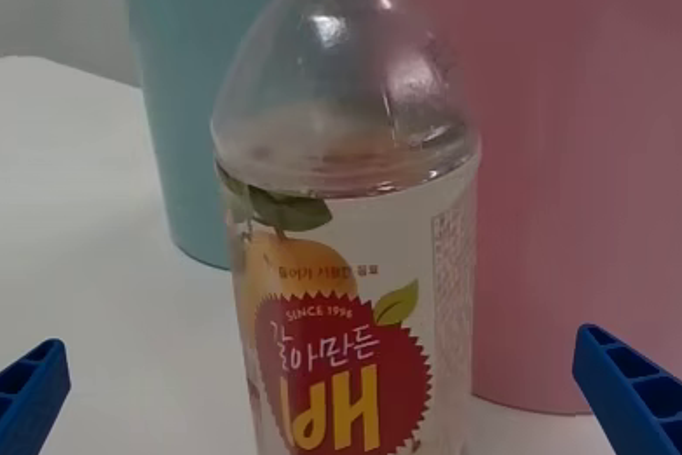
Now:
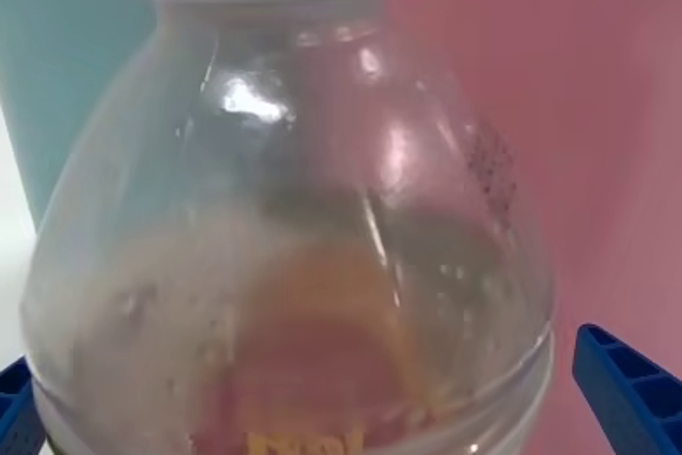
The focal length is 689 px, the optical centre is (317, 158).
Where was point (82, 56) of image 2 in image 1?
[206, 33]
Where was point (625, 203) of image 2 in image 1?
[568, 116]
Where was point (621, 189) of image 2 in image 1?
[565, 106]
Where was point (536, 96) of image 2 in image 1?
[507, 45]
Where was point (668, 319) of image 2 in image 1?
[604, 201]
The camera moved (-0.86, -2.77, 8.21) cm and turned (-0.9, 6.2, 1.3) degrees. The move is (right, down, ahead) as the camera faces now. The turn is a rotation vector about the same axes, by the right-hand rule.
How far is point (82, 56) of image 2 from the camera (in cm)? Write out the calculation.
In image 1: (206, 33)
Lens distortion: small
Corrected for the turn = (206, 33) rotated by (0.9, -6.2, -1.3) degrees = (124, 22)
Disparity in x = 124 - 82 = 42 px
Pixels from centre = 124 - 317 = -193 px
Depth = (focal length * move right - pixels from centre * move ahead) / disparity = (689 * (-0.86) - (-193) * 8.21) / 42 = (-592.54 - (-1584.53)) / 42 = 991.99 / 42 = 23.6 cm
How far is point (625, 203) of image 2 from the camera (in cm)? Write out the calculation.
In image 1: (568, 116)
Lens distortion: small
Corrected for the turn = (568, 116) rotated by (0.9, -6.2, -1.3) degrees = (486, 102)
Disparity in x = 486 - 625 = -139 px
Pixels from centre = 486 - 317 = 169 px
Depth = (focal length * move right - pixels from centre * move ahead) / disparity = (689 * (-0.86) - 169 * 8.21) / (-139) = (-592.54 - 1387.49) / (-139) = -1980.03 / (-139) = 14.2 cm
